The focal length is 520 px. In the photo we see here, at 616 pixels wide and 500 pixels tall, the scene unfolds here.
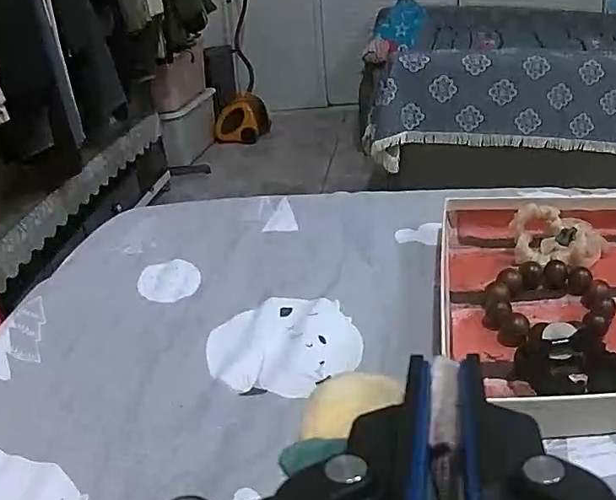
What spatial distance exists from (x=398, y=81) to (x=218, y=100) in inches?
80.37

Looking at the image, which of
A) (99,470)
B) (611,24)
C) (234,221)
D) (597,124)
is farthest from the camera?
(611,24)

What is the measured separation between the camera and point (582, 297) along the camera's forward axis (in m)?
0.35

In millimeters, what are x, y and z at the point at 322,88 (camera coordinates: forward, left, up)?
(3546, -74, 1132)

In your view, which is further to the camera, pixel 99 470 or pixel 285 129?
pixel 285 129

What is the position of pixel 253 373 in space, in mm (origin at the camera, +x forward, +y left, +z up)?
(339, 38, -81)

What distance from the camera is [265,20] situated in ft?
11.04

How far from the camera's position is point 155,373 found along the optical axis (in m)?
0.35

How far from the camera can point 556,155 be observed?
1.48 metres

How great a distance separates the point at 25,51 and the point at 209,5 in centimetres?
137.0

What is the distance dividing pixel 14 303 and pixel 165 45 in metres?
1.43

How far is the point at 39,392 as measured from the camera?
0.34 metres

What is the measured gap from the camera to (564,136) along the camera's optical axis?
1449 millimetres

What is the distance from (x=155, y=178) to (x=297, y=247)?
2280mm

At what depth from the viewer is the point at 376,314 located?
0.37m

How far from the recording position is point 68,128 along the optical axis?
159.6 centimetres

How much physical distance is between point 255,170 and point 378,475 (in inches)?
108.14

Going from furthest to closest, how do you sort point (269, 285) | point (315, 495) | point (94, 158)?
point (94, 158) → point (269, 285) → point (315, 495)

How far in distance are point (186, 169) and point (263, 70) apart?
3.646ft

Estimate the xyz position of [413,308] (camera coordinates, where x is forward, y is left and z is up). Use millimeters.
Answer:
(375, -76, -43)

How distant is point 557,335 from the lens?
11.42 inches
